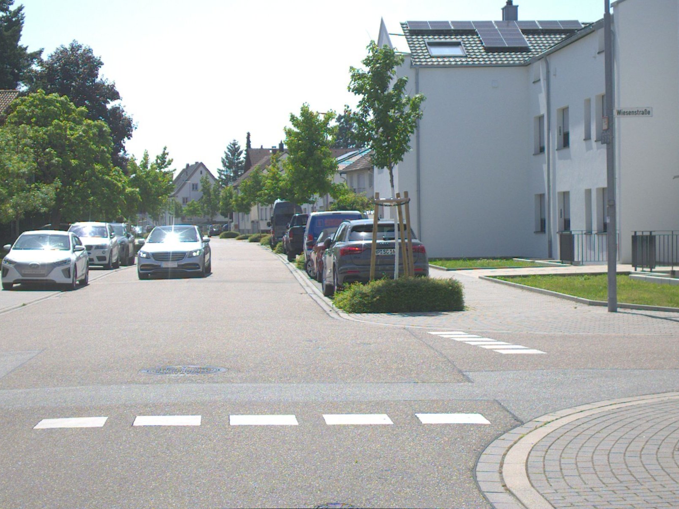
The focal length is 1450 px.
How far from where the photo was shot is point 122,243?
5077 cm

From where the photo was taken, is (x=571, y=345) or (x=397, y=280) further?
(x=397, y=280)

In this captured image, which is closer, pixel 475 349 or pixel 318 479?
pixel 318 479

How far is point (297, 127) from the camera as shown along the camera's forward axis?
163 ft

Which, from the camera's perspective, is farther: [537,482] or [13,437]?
[13,437]

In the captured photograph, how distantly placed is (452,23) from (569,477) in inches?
2008

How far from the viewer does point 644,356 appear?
50.7ft

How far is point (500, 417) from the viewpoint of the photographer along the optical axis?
434 inches

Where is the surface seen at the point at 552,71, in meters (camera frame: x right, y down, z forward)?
(7.91, -6.74, 54.02)

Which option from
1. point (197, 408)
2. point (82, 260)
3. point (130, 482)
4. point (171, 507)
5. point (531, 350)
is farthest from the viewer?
point (82, 260)

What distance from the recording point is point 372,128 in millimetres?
25407

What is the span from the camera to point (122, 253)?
166 ft

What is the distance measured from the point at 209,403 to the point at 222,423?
3.23 feet

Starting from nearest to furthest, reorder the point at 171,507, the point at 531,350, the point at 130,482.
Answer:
the point at 171,507 < the point at 130,482 < the point at 531,350

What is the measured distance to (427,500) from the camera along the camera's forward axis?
7.95 meters

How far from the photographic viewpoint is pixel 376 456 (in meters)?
9.38

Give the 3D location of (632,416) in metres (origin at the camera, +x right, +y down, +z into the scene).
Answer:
(2.25, 1.23, 11.18)

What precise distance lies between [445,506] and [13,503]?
233cm

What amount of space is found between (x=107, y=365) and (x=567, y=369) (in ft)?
15.1

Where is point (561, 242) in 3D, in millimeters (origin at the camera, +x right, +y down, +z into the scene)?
(7929, -418, 52028)

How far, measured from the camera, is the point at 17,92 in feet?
256

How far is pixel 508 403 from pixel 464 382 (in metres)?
1.60

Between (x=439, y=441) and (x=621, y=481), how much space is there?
5.66ft
